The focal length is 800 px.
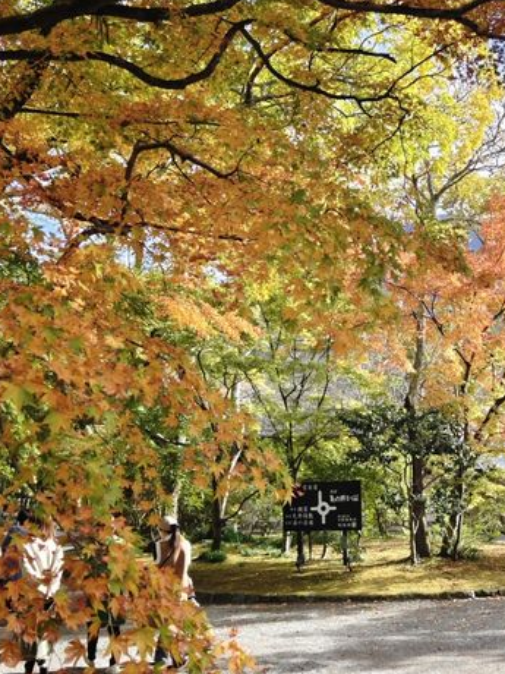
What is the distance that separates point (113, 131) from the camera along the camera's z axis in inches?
274

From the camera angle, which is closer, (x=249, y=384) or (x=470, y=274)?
(x=470, y=274)

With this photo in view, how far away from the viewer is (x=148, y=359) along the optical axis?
4128 millimetres

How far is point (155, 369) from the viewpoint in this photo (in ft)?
12.7

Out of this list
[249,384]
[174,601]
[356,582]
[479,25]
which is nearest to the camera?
[174,601]

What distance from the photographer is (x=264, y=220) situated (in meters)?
6.26

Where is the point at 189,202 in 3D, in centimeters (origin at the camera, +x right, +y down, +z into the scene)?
(-54, -117, 711)

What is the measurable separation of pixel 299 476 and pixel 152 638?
1355cm

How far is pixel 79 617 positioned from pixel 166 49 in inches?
203

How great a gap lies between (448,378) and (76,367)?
39.5ft

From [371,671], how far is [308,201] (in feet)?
16.1

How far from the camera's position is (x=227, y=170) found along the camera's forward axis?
23.4 ft

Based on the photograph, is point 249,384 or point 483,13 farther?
point 249,384

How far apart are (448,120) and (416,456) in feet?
21.9

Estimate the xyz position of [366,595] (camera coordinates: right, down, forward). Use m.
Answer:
(1.83, 4.13, 12.65)

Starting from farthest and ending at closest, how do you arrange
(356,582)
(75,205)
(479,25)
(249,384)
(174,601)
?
(249,384), (356,582), (75,205), (479,25), (174,601)

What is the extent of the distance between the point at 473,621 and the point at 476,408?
4.64m

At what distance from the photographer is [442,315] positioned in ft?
47.0

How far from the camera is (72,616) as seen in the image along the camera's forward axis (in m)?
3.31

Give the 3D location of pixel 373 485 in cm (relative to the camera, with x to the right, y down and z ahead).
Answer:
(242, 295, 1569)

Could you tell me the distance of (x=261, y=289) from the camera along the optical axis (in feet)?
31.6

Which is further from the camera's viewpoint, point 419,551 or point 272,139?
point 419,551

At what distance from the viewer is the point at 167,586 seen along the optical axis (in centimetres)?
335
